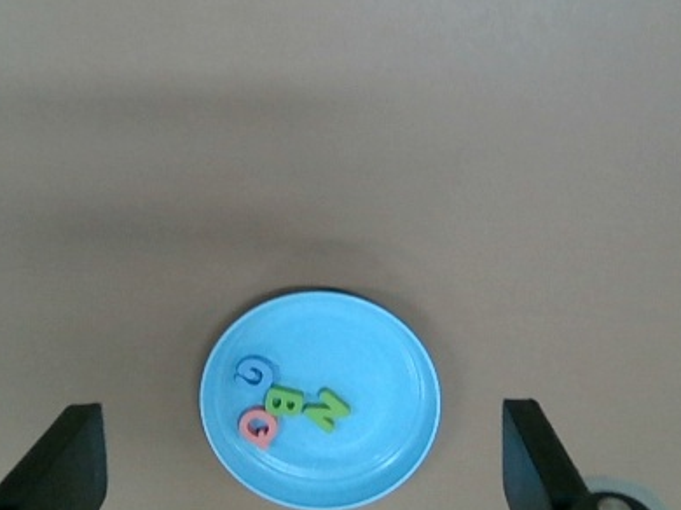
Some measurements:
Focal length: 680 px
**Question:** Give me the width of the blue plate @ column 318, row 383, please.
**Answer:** Maybe 19.5 cm.

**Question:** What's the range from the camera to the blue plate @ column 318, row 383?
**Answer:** It's 57.1 cm away.

